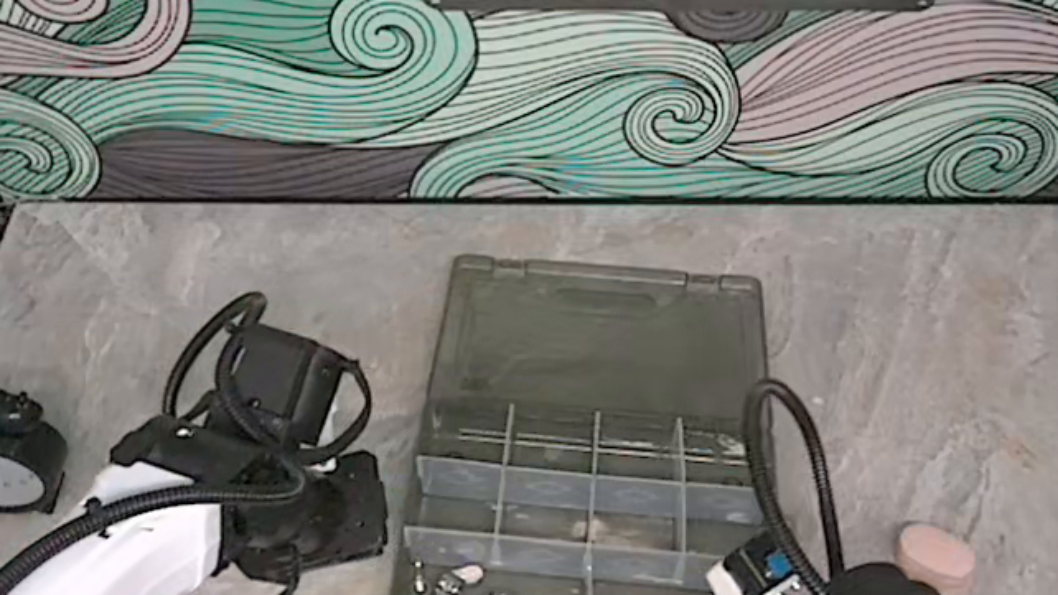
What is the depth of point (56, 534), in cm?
55.1
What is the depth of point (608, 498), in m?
0.980
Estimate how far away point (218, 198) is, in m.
1.258
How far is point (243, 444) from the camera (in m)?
0.639
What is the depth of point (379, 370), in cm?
110.6
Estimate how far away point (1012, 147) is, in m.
1.241
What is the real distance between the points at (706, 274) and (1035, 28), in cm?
38.2
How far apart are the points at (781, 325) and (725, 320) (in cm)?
5.3
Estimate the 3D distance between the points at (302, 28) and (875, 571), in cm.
73.9
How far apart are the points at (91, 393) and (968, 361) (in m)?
0.808
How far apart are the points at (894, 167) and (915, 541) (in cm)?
43.8
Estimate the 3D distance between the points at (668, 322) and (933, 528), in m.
0.308
